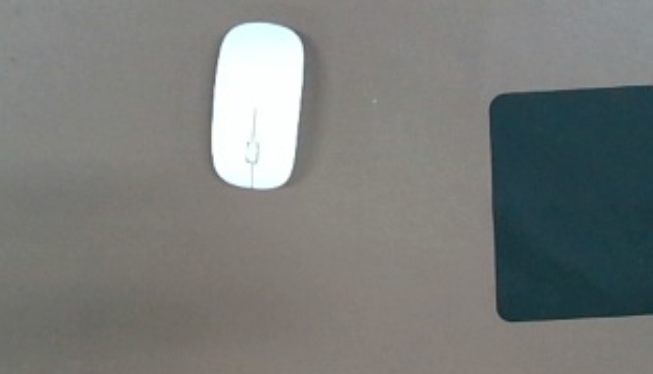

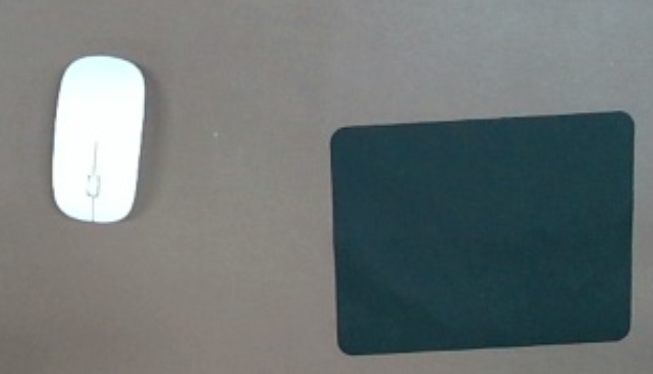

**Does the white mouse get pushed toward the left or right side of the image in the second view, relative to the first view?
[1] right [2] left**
2

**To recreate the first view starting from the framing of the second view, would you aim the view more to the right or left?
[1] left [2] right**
1

